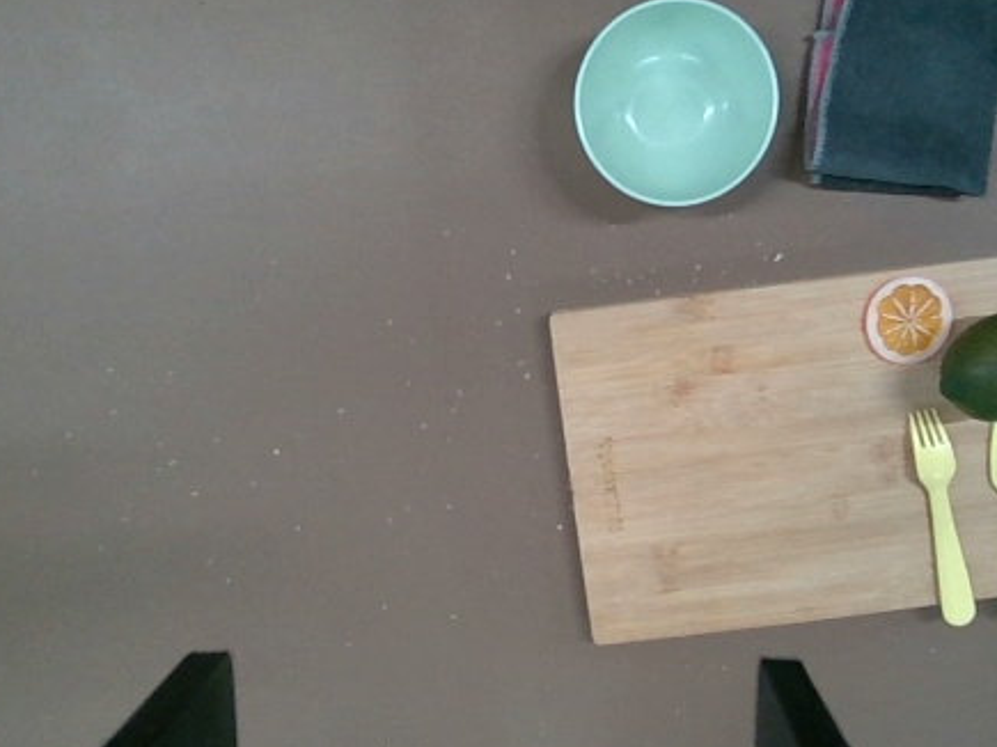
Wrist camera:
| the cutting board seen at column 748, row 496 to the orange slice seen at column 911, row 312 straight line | 16.1 centimeters. |
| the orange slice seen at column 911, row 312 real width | 5.7 centimeters. |
